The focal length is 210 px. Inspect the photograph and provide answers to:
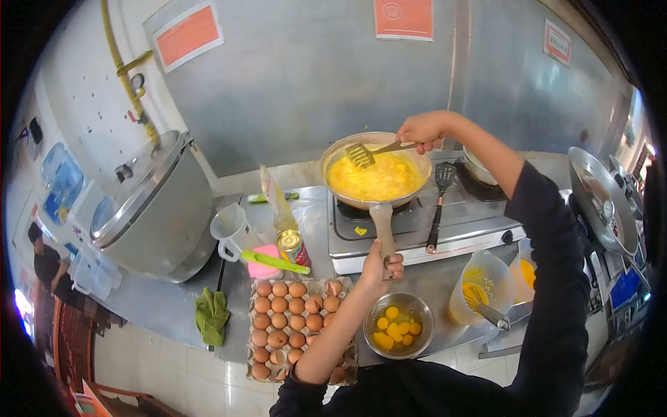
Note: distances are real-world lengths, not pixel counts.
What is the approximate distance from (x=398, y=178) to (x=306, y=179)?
1.695 feet

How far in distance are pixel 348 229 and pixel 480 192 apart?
0.465 m

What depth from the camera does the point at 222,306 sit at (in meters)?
0.557

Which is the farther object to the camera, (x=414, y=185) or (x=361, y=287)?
(x=414, y=185)

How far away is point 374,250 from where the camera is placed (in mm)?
370

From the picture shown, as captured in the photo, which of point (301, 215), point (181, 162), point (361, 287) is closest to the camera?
point (361, 287)

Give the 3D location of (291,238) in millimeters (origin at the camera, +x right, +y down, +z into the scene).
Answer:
(-108, 64, 545)

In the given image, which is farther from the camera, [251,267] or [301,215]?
[301,215]

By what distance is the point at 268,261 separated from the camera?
579 millimetres

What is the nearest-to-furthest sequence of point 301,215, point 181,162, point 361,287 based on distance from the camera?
point 361,287
point 181,162
point 301,215

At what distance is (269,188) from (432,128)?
0.462m

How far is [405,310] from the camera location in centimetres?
49.8

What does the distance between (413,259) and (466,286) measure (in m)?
0.177

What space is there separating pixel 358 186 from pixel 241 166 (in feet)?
2.252

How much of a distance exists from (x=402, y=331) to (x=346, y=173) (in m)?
0.467

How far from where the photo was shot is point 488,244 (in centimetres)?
54.5

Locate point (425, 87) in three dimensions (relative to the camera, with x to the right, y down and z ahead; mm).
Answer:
(378, -522, 710)

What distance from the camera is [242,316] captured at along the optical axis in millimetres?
553

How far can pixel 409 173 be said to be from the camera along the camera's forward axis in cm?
59.9

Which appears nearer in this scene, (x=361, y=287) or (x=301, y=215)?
(x=361, y=287)

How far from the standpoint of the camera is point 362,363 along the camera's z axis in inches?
19.10

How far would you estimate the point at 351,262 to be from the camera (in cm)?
55.4

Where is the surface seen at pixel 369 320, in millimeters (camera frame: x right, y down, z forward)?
(88, 260, 472)
